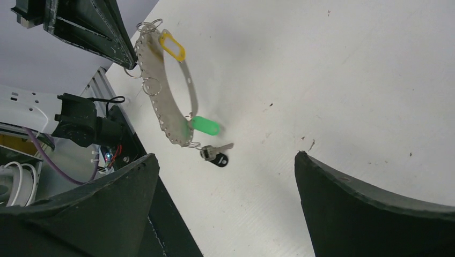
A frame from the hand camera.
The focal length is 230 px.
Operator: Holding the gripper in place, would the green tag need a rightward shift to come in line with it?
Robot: yes
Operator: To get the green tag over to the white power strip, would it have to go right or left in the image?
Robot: left
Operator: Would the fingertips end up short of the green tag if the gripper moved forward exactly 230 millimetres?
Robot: no
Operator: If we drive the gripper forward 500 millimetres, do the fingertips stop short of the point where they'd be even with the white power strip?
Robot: no
